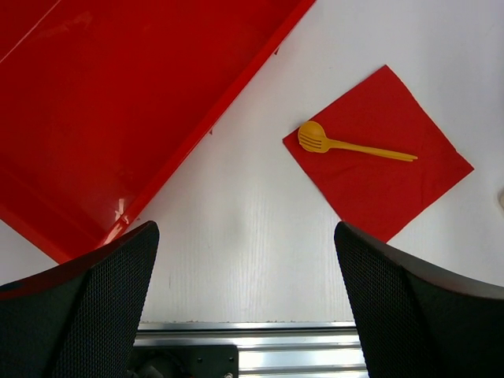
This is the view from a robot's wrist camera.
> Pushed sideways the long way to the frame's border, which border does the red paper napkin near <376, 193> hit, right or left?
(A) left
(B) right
(A)
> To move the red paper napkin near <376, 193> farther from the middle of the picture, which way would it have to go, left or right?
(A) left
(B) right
(B)
